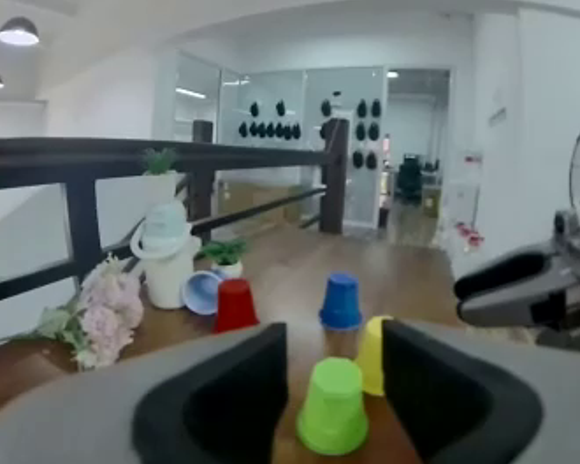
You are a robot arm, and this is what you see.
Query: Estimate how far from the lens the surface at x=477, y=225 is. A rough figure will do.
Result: 224 centimetres
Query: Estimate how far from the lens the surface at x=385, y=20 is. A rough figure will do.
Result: 274 centimetres
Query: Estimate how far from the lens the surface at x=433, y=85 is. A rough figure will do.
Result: 314 centimetres
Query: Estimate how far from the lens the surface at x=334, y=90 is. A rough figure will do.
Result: 350 centimetres
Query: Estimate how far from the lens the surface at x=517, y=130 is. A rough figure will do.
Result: 128 centimetres
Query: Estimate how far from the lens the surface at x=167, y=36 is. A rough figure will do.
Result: 230 centimetres
